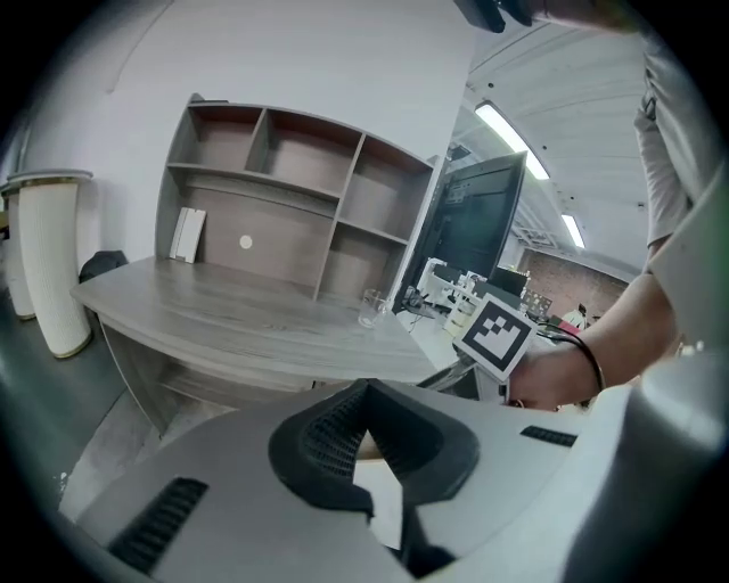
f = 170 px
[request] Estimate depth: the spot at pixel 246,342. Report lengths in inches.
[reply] 11.4 in
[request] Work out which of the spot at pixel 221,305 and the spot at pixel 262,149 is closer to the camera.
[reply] the spot at pixel 221,305
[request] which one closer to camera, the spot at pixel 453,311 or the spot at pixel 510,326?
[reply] the spot at pixel 510,326
